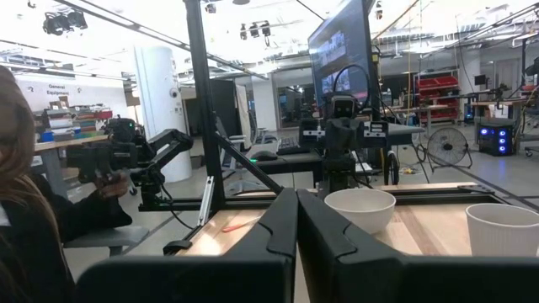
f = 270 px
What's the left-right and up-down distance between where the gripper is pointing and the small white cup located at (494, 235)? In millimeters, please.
right 286 mm; down 171 mm
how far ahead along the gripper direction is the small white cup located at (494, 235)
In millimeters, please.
about 202 mm
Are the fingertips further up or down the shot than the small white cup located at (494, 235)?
up
